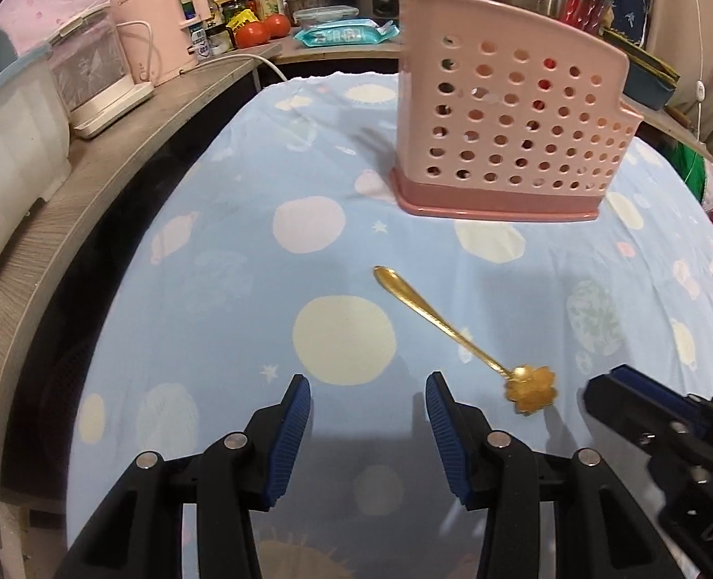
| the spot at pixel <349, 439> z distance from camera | 5.3 inches |
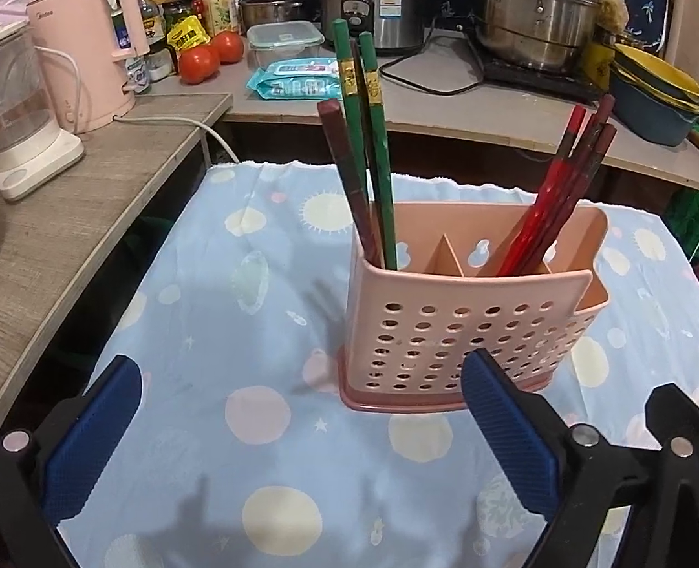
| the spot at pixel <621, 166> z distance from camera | 21.5 inches |
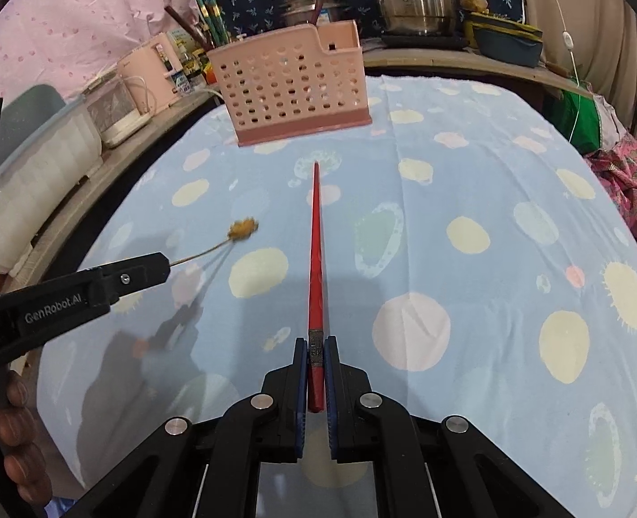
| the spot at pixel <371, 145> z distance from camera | 11.3 inches |
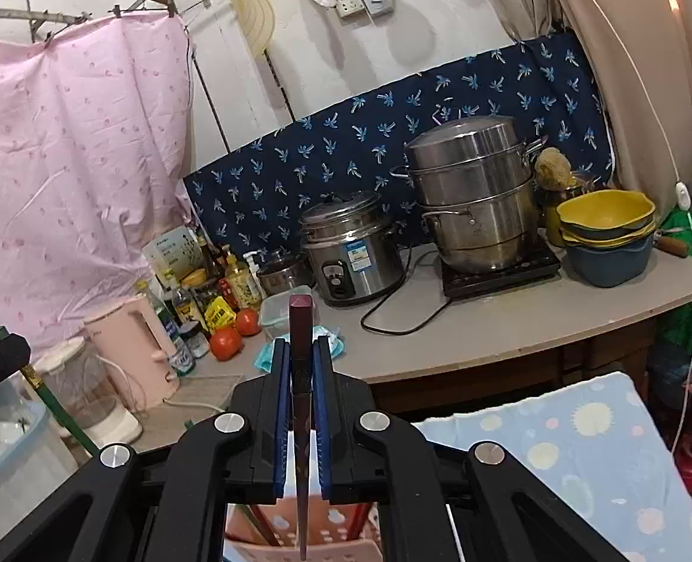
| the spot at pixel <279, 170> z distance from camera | 46.3 inches |
